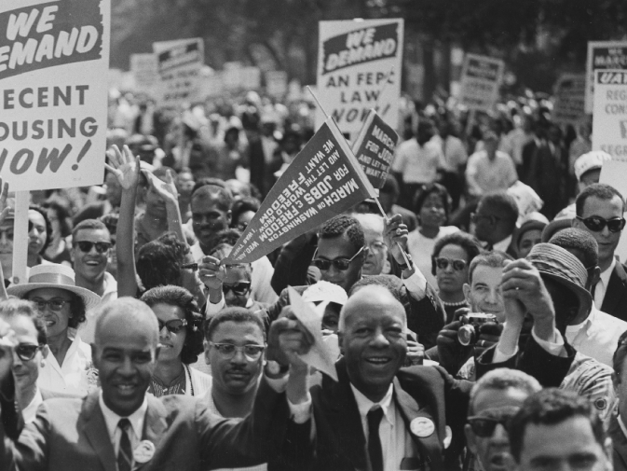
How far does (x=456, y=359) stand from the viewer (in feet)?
19.4

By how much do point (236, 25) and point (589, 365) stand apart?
53562 mm

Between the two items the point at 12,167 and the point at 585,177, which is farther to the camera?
the point at 585,177

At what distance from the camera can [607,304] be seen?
7515mm

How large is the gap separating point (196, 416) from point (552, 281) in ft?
5.80

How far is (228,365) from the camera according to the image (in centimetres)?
544

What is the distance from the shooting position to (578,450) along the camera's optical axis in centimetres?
391

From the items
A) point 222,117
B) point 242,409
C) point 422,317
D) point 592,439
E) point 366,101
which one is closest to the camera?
point 592,439

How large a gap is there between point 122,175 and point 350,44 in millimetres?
5338

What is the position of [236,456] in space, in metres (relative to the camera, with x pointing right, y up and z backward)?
(-0.26, -0.75, -4.66)

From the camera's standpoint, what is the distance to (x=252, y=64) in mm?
64003

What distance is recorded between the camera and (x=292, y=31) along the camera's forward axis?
51.2 meters

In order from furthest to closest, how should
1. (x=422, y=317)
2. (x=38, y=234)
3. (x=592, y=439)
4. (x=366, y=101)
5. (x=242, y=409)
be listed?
(x=366, y=101), (x=38, y=234), (x=422, y=317), (x=242, y=409), (x=592, y=439)

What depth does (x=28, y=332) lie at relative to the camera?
194 inches

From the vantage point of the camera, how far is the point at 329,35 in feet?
40.6

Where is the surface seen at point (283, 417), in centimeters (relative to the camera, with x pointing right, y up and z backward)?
(-10, -59, -447)

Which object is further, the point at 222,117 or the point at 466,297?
the point at 222,117

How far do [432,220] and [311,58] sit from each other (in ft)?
132

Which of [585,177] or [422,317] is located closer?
[422,317]

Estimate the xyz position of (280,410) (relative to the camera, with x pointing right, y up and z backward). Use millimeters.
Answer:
(-106, -571, -4474)

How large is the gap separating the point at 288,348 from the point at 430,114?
21.9 m

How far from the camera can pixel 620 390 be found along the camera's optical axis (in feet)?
16.9

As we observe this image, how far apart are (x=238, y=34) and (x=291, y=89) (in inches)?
436
